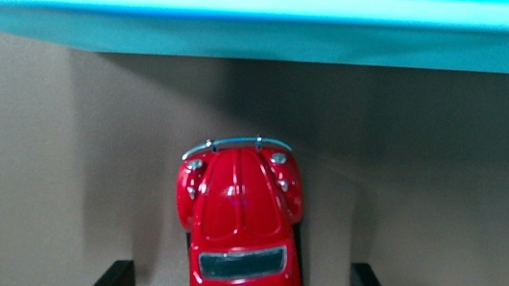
The straight-line distance between the gripper tips and the toy located at (x=239, y=190) is 5.1 cm.
